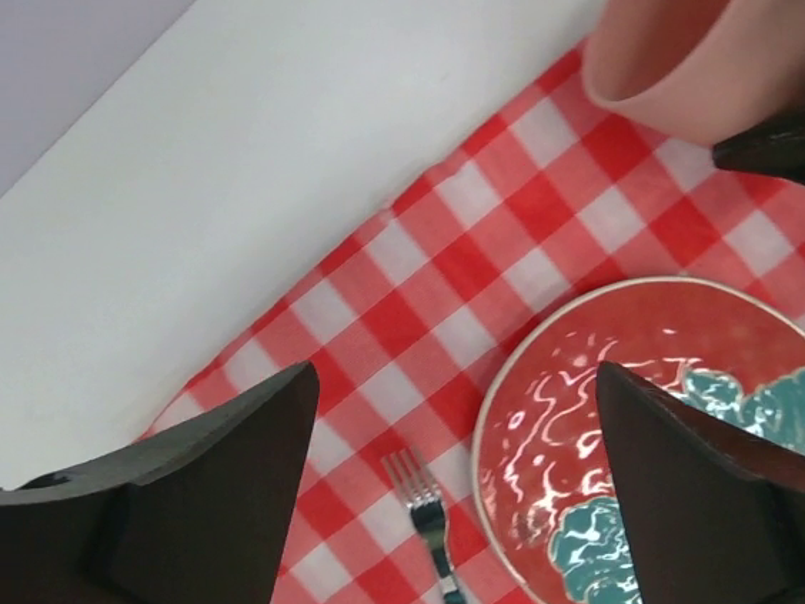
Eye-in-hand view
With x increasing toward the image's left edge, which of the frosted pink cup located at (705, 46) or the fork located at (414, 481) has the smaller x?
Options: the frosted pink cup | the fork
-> the frosted pink cup
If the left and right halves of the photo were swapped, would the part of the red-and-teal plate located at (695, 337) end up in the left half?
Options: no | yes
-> yes
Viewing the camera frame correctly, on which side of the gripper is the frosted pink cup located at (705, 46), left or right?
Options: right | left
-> right
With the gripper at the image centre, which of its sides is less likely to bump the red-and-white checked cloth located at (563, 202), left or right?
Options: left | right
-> left
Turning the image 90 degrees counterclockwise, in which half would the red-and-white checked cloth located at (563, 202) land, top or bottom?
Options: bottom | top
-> top
